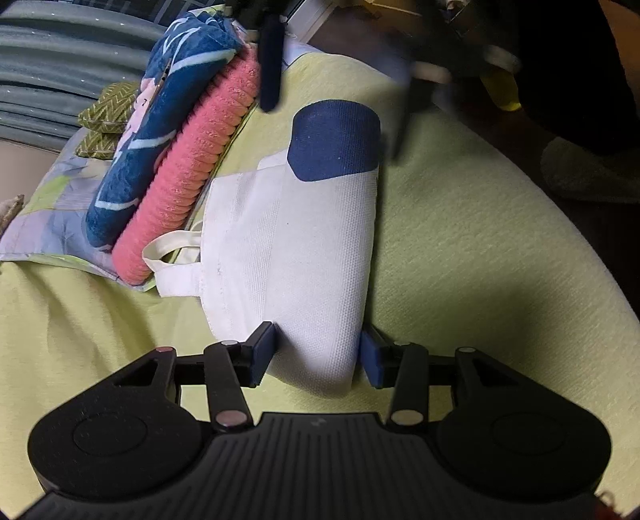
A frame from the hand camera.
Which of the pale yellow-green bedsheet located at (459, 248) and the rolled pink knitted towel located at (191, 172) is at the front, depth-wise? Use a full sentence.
Measured from the camera, the closer of the pale yellow-green bedsheet located at (459, 248) and the rolled pink knitted towel located at (191, 172) is the pale yellow-green bedsheet.

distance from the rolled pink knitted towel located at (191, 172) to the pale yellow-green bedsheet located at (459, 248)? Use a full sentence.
The direct distance between the rolled pink knitted towel located at (191, 172) and the pale yellow-green bedsheet located at (459, 248) works out to 0.410 meters.

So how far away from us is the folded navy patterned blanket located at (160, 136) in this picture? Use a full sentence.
Along the camera's viewing axis, the folded navy patterned blanket located at (160, 136) is 0.368 meters out.

